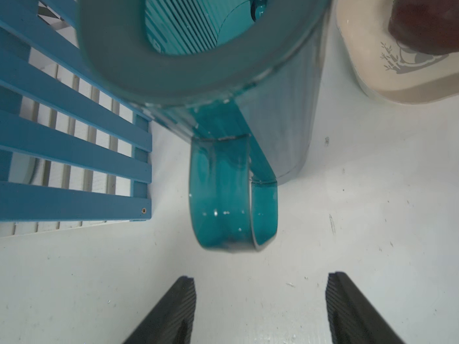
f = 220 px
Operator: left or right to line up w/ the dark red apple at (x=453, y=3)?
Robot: I'm going with right.
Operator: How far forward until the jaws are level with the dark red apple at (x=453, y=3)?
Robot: It's 146 millimetres.
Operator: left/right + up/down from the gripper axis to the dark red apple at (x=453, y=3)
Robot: Shift 171 millimetres to the right and 111 millimetres up.
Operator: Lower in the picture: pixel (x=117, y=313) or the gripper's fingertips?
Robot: Pixel (x=117, y=313) is lower in the picture.
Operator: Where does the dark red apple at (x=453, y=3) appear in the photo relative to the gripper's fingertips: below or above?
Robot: The dark red apple at (x=453, y=3) appears above the gripper's fingertips in the photo.
